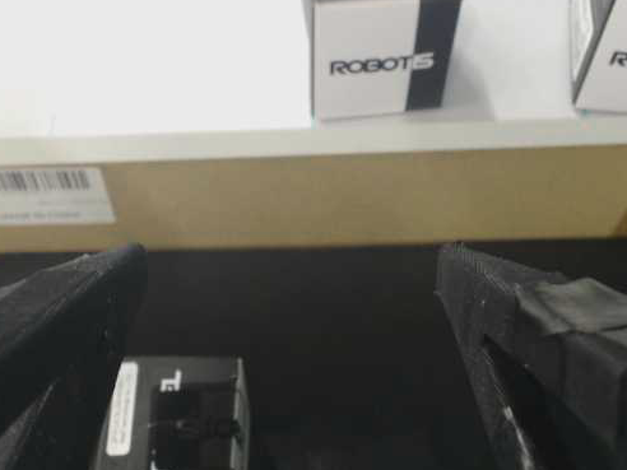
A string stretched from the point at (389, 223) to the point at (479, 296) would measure 10.4 inches.
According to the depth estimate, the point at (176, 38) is 13.1 inches from the camera.
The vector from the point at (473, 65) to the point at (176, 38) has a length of 4.7 inches.
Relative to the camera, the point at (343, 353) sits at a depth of 15.2 inches.
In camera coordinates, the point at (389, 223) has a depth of 15.8 inches.
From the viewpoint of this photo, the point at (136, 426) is 11.8 inches away.
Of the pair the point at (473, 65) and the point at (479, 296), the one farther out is the point at (473, 65).
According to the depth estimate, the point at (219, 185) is 14.6 inches from the camera.
